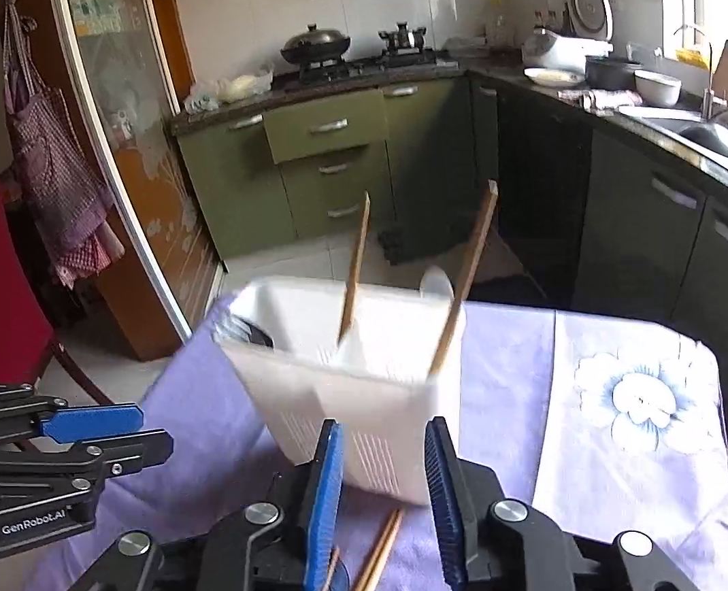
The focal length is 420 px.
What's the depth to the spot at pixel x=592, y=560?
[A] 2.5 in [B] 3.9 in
A
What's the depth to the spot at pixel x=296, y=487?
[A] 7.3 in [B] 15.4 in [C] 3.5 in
C
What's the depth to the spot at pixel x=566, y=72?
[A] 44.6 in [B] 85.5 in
A
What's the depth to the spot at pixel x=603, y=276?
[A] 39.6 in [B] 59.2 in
A
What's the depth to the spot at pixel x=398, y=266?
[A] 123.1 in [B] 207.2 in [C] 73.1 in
C
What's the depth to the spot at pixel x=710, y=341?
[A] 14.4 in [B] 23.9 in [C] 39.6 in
B
